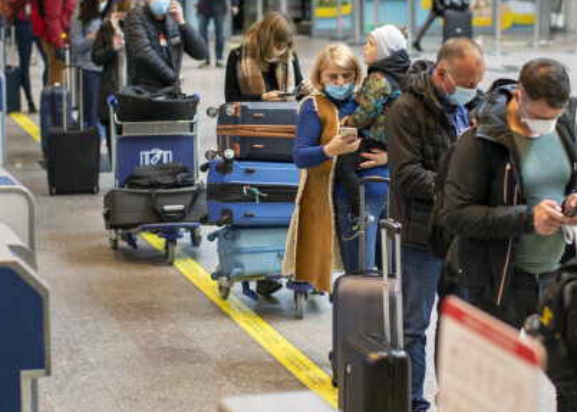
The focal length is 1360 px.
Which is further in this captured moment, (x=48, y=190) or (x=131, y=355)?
(x=48, y=190)

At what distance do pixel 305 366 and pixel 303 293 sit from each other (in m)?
0.91

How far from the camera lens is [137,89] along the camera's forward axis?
991cm

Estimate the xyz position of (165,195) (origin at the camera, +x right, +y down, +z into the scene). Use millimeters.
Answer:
(-844, -69, 9366)

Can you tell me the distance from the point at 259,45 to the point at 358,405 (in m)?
3.65

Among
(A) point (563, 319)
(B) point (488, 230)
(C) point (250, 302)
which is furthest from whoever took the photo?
(C) point (250, 302)

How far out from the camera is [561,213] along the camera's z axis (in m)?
4.85

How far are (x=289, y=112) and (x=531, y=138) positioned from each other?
3.45 metres

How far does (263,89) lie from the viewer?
28.9 ft

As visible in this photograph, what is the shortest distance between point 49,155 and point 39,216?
2.76 feet

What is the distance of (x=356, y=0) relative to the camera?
27.4 meters

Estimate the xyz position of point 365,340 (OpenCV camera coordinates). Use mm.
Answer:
(323, 567, 5727)

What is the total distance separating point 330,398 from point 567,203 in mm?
2280

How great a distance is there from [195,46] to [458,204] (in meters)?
6.15

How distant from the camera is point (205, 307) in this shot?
839 cm

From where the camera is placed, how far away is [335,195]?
23.0ft

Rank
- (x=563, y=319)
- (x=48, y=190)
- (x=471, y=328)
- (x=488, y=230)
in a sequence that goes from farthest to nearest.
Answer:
1. (x=48, y=190)
2. (x=488, y=230)
3. (x=563, y=319)
4. (x=471, y=328)

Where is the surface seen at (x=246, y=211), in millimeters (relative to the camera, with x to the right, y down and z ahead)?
(-252, 34, 8102)

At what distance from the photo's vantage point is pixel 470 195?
498 cm

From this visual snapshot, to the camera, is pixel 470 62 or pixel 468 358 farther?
pixel 470 62

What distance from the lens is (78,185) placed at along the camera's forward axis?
11.9 meters

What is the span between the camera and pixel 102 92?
12359mm

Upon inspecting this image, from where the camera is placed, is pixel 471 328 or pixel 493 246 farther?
pixel 493 246
